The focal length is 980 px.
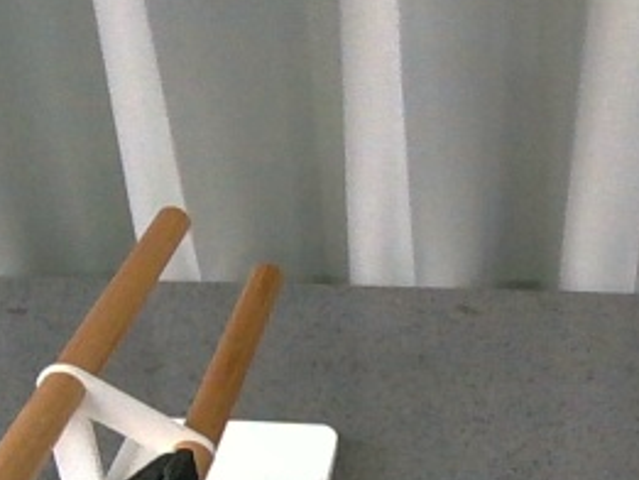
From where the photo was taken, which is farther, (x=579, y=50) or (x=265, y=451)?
(x=579, y=50)

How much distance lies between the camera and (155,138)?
0.630 metres

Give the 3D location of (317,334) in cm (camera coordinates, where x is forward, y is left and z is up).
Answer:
(62.8, 0.0, -6.0)

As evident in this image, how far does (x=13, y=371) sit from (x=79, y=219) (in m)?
0.150

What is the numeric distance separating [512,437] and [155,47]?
301 mm

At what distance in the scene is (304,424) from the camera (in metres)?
0.548

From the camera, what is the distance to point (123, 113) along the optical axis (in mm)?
632

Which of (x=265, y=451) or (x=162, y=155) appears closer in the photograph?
(x=265, y=451)

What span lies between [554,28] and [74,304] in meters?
0.355

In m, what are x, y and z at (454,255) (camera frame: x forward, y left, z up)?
(0.658, -0.092, -0.011)

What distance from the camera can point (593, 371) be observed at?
57.3 centimetres

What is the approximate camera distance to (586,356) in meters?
0.587

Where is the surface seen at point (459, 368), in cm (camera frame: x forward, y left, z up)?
(58.5, -8.4, -7.8)

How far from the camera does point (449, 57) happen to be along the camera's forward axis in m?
0.583

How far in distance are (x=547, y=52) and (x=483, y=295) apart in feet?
0.548

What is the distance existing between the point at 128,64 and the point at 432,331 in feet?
0.797

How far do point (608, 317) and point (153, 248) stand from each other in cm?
32.9

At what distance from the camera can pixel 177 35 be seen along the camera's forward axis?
1.955 ft

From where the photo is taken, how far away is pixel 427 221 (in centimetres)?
63.7

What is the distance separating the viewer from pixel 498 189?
2.104 feet
